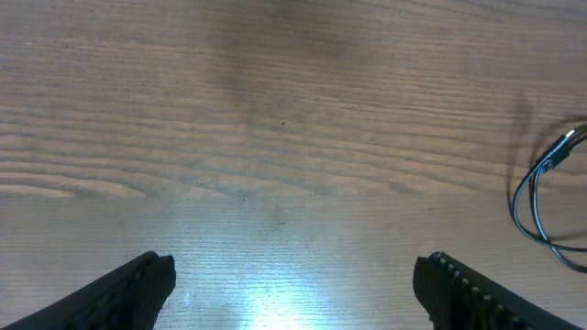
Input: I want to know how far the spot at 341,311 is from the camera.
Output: About 31.0 centimeters.
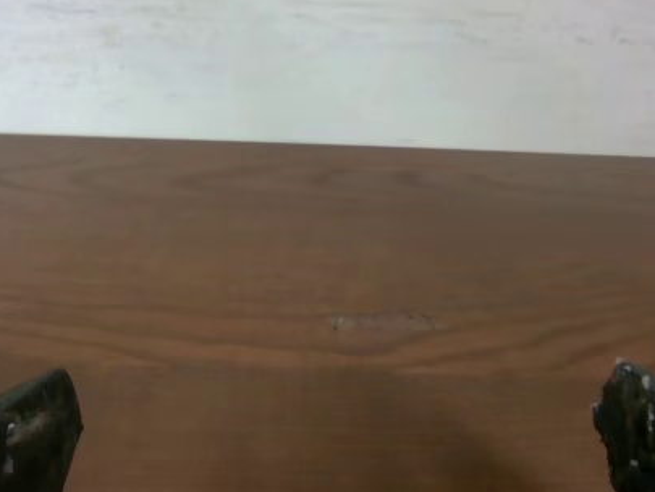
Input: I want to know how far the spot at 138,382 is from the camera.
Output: About 31.1 centimeters.
